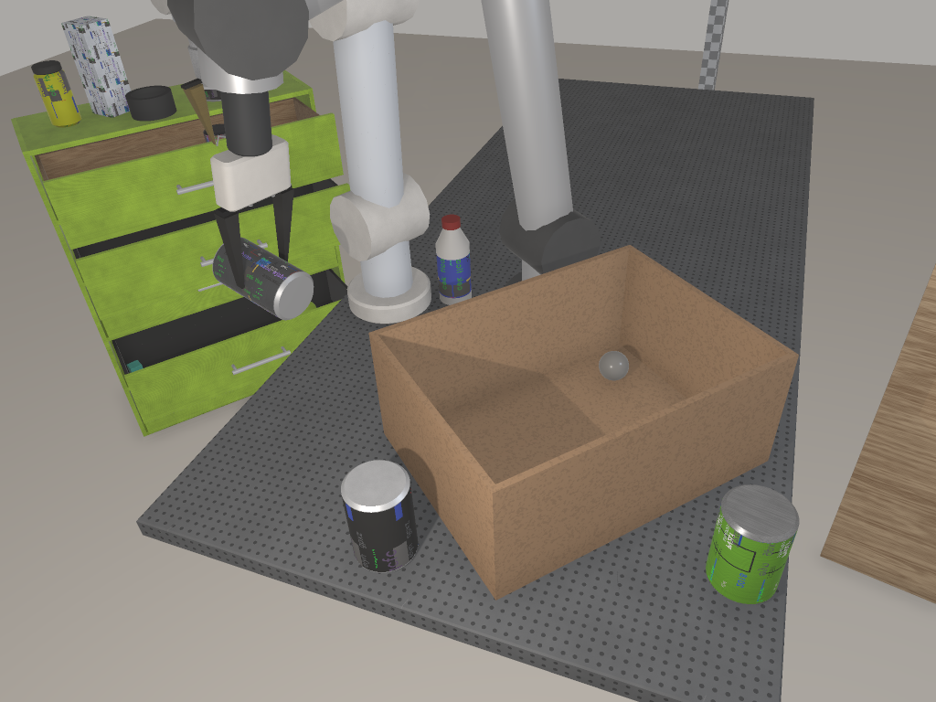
Operator: quick check: the surface at column 715, row 480 or the bottle seen at column 453, row 261 closer to cam?
Robot: The surface at column 715, row 480
Operator: Which of the ball seen at column 613, row 366 or the can seen at column 267, row 281 is the shorter distance from the camera?
Robot: The can
Operator: nearer the camera? the surface at column 367, row 170 or the surface at column 427, row 422
Robot: The surface at column 427, row 422
